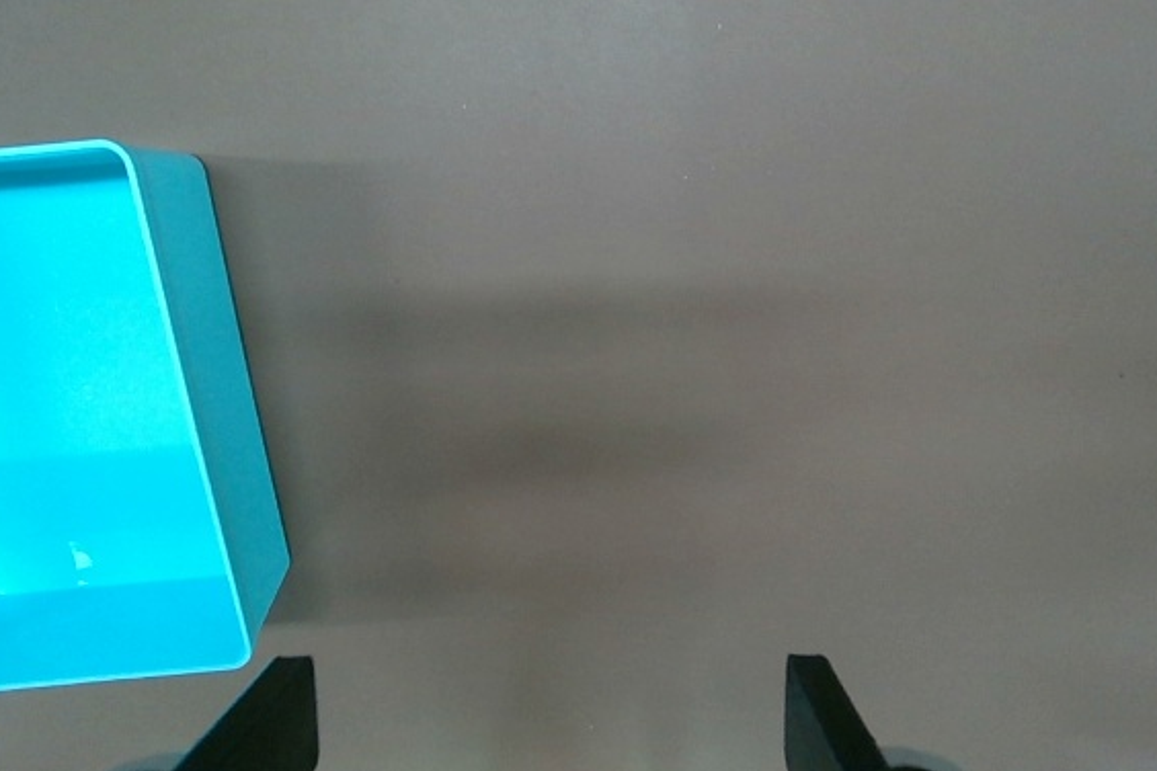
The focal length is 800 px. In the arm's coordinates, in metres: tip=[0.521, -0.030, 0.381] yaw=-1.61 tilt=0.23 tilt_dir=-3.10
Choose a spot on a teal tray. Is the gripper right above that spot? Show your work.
Teal tray: at (230, 400)
Spot straight below the gripper: (574, 279)
Offset right in the picture ~ -0.222 m
Offset up in the picture ~ -0.064 m
Picture right, in the arm's axes = (cos(yaw), sin(yaw)) = (cos(-1.61), sin(-1.61)) = (-0.039, -0.999)
Picture up, in the arm's axes = (-sin(yaw), cos(yaw)) = (0.999, -0.039)
Move = offset right * picture right + offset up * picture up = -0.222 * (-0.039, -0.999) + (-0.064) * (0.999, -0.039) = (-0.055, 0.224) m
New position = tip + move = (0.521, -0.030) + (-0.055, 0.224) = (0.466, 0.194) m
Distance to move = sqrt((-0.055)**2 + 0.224**2) = 0.231 m
Lined up (within 0.02 m)? 0.231 >= 0.02, so no
